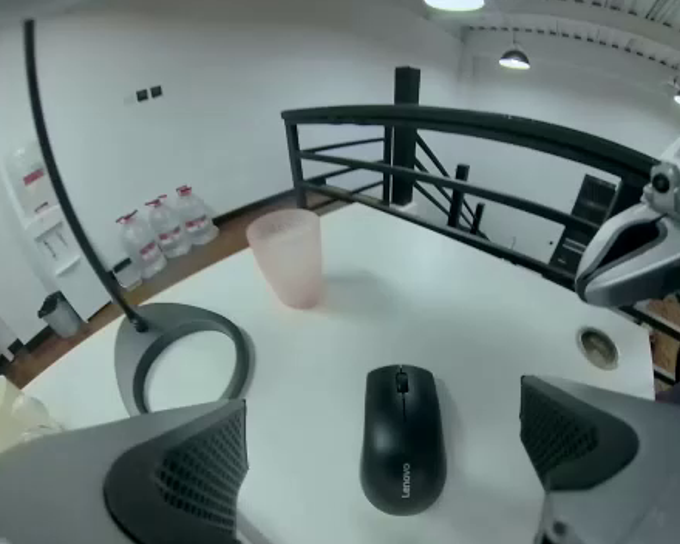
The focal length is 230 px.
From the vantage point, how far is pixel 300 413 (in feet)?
0.593

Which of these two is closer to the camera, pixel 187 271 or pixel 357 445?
pixel 357 445

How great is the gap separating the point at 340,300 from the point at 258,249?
11.6 cm

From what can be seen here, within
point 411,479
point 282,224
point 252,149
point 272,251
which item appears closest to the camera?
point 411,479

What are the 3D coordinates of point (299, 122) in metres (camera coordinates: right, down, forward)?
(-0.227, -0.751, 1.084)

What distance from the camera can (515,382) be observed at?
6.68 inches

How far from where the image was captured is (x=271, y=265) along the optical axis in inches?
9.32

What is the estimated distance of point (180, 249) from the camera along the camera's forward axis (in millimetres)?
1975

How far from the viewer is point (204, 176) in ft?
6.926

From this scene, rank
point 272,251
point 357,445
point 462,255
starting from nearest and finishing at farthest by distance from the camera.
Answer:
point 357,445
point 272,251
point 462,255

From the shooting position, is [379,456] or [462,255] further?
[462,255]

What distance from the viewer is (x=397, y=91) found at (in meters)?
1.645

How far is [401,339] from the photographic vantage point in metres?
0.233

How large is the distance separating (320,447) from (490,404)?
0.148m

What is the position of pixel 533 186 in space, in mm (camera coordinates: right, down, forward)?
(3452, -1620, 3217)

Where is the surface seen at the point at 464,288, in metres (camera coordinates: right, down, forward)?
(0.166, 0.022, 0.283)

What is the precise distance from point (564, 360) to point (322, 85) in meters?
3.212

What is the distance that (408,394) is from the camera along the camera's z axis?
6.11 inches

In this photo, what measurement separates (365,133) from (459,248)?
125.72 inches

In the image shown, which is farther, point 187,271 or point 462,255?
point 187,271

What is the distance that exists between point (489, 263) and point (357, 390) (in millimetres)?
281

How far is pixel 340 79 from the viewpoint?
244.9 cm

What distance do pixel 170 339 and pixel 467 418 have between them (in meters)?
0.324
